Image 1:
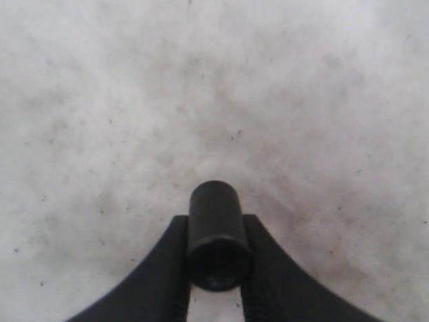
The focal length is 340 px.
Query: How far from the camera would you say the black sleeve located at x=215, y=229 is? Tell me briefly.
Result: Approximately 9.6 centimetres.
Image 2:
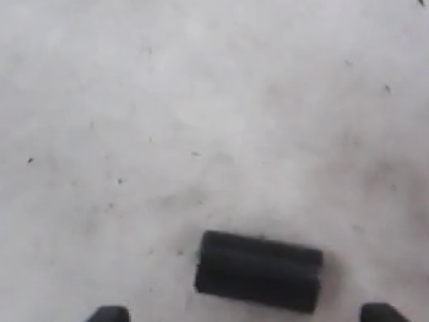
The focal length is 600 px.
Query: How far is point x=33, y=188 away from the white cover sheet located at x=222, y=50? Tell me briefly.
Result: About 6.8 centimetres, straight-line.
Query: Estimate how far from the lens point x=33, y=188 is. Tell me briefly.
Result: Approximately 17.9 centimetres.
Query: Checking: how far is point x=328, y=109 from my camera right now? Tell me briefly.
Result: Close to 16.4 centimetres.
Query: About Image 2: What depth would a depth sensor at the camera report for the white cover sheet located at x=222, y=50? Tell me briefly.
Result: About 16.6 centimetres.
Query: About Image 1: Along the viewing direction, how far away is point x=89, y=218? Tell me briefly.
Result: Maybe 14.2 centimetres.
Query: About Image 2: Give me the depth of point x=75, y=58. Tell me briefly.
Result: The depth is 17.2 centimetres.
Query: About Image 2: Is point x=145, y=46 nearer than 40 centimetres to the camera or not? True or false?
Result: true
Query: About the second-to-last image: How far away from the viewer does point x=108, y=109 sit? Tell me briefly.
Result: That's 13.1 centimetres.
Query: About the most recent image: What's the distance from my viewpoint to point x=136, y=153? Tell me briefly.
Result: About 17.3 centimetres.
